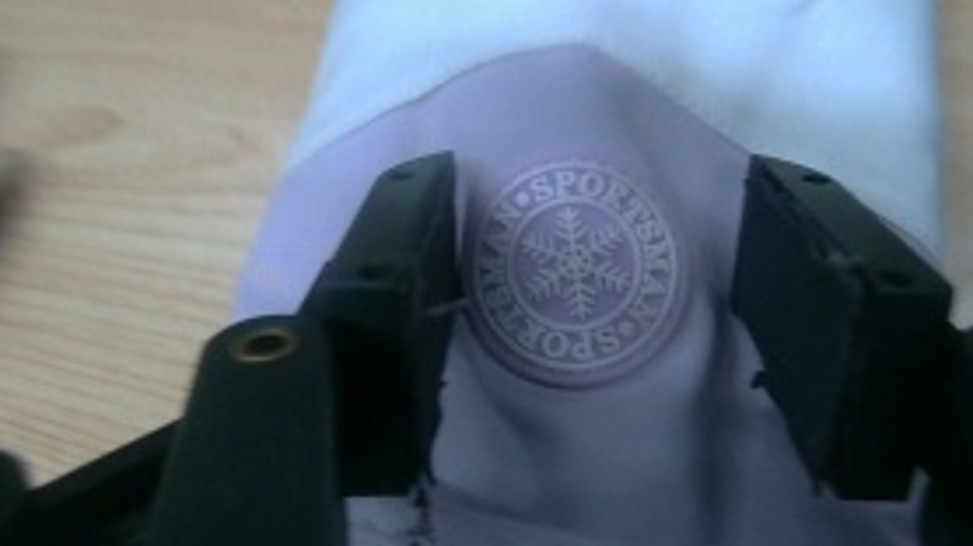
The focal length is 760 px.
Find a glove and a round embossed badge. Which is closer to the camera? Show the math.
Glove: pixel (635, 8), depth ≈ 12.0 cm
Round embossed badge: pixel (572, 278), depth ≈ 8.8 cm
Compare the depths: 8.8 < 12.0
Closer to the camera: round embossed badge
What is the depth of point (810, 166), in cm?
9.4
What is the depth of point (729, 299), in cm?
9.3
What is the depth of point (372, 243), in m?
0.078
